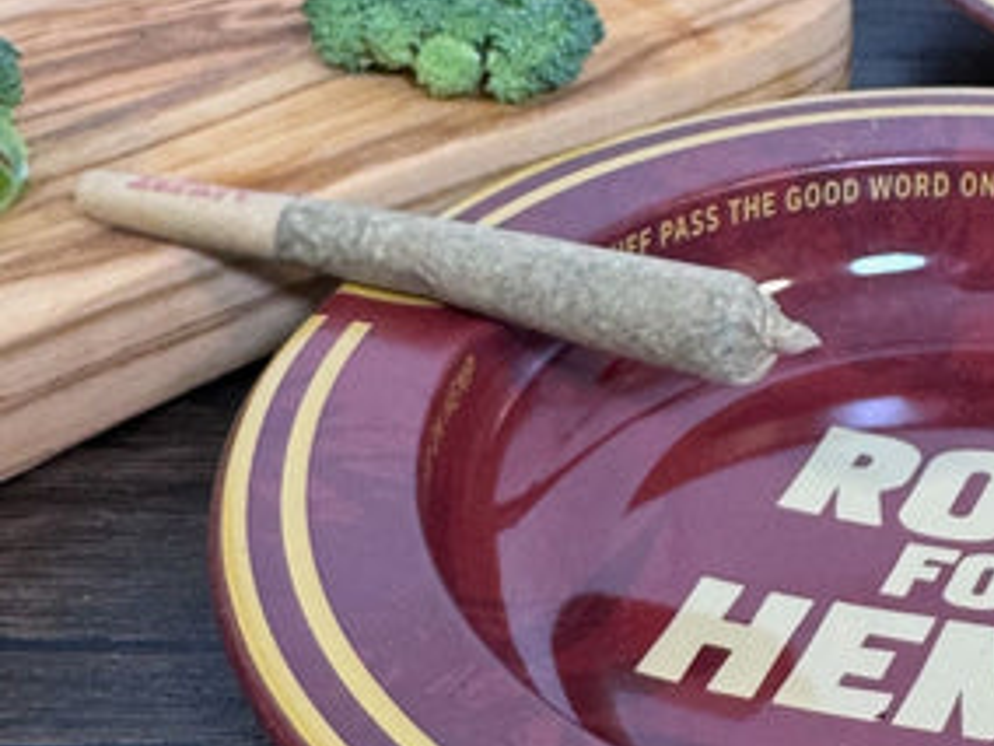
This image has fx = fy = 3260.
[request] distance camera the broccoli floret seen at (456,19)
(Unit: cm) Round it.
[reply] 51
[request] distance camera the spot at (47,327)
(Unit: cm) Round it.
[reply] 46
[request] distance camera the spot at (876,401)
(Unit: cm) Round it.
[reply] 47
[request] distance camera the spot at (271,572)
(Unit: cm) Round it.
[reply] 41
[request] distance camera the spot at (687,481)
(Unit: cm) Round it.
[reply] 45
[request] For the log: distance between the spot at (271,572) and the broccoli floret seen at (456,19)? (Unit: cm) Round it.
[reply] 12
